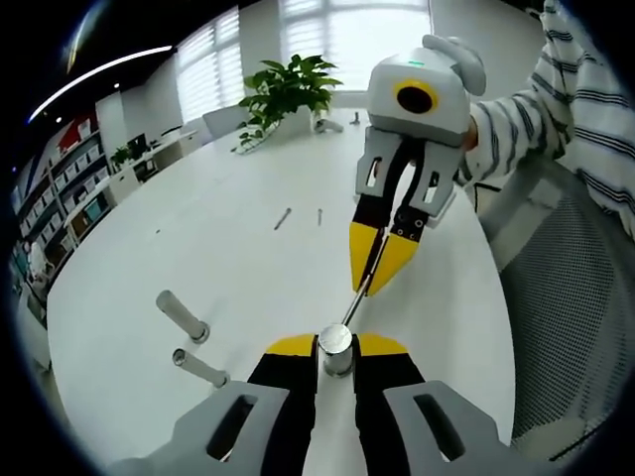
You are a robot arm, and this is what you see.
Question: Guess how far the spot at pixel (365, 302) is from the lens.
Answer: 200 mm

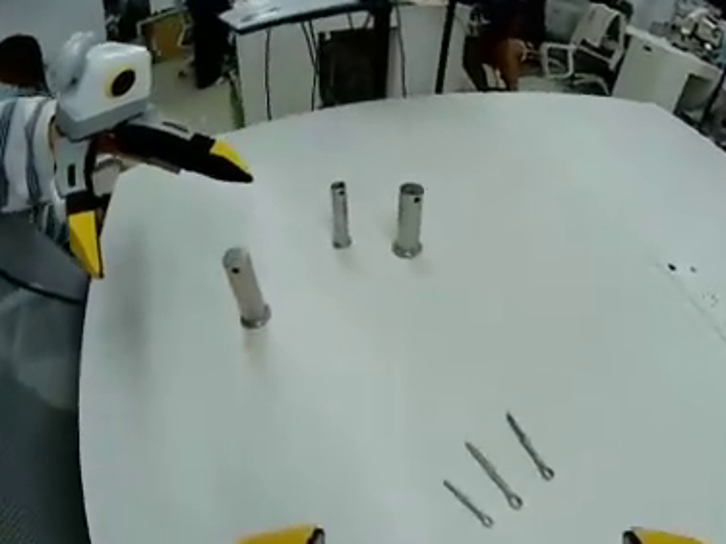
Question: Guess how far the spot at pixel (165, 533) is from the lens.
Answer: 200 mm

